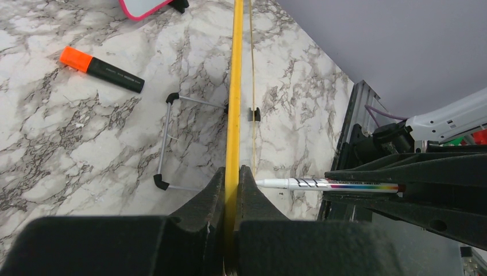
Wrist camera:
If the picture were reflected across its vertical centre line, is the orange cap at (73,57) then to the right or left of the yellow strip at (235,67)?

Right

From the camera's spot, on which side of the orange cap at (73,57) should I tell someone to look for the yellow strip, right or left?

Right

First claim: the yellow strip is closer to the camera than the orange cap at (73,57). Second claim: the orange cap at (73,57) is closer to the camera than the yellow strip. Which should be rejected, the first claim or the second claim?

The second claim

